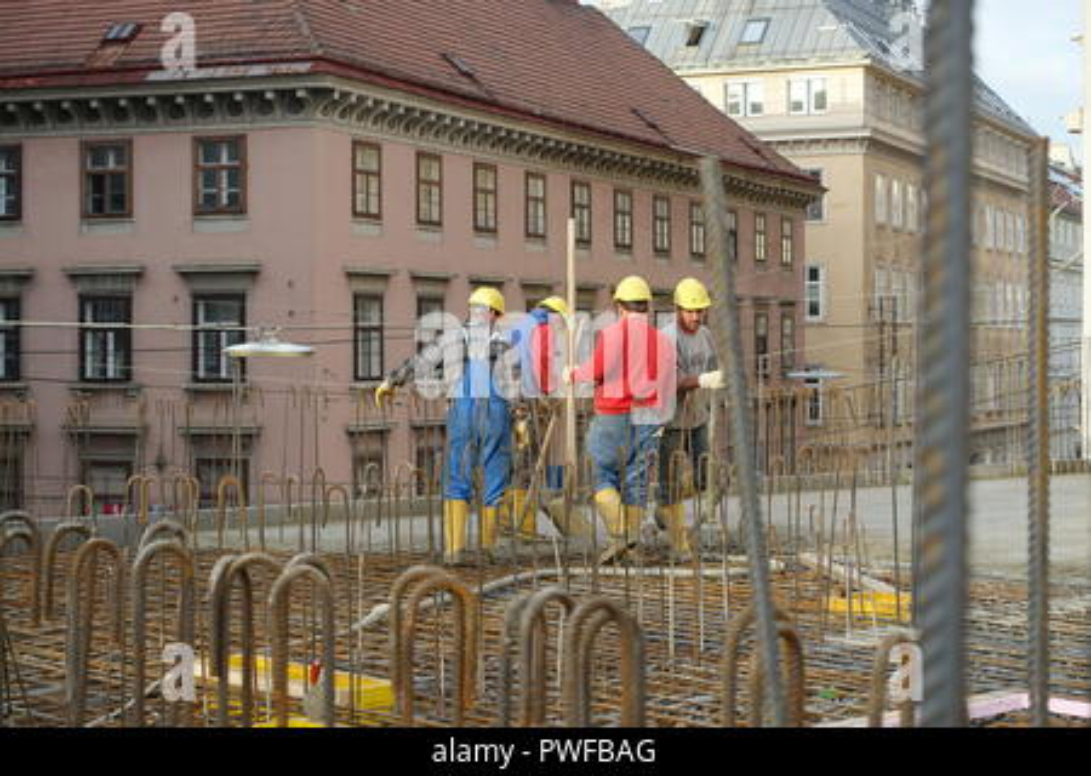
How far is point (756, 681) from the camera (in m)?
4.453
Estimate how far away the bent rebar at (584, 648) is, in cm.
428.5
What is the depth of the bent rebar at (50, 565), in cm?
784.0
